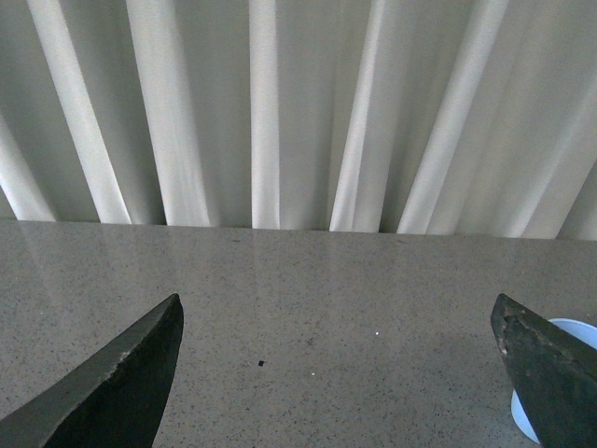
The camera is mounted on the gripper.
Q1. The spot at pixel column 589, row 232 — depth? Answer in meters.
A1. 0.652 meters

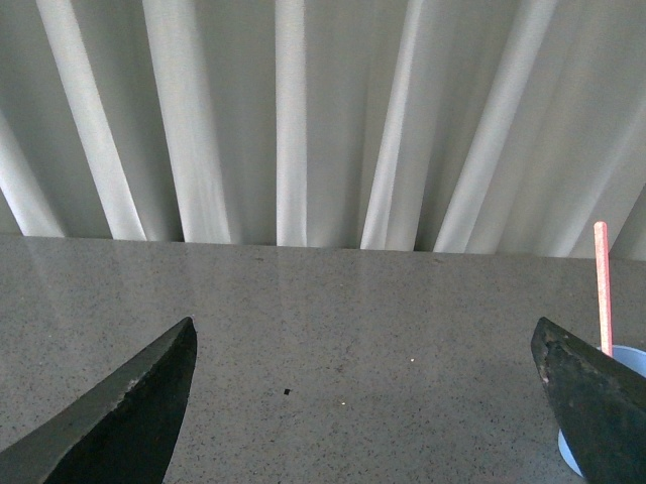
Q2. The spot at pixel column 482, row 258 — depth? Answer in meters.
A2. 0.640 meters

